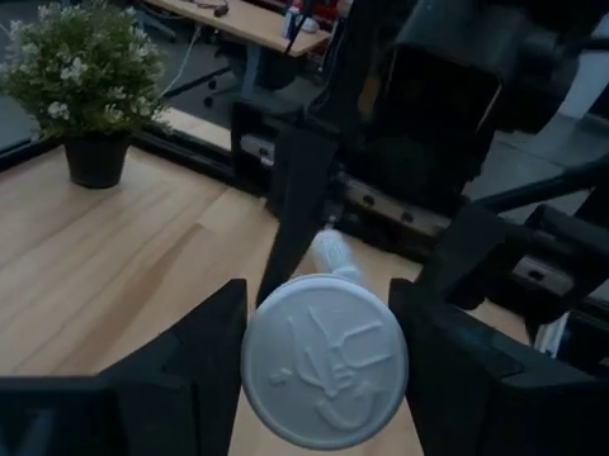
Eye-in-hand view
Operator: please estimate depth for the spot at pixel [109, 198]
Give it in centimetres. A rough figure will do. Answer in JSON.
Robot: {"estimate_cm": 54}
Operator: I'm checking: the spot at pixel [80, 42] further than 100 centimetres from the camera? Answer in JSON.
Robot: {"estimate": false}
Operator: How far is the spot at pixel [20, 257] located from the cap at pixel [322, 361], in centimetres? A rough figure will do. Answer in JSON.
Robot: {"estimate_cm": 44}
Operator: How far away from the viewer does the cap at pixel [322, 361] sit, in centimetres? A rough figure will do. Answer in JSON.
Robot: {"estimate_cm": 9}
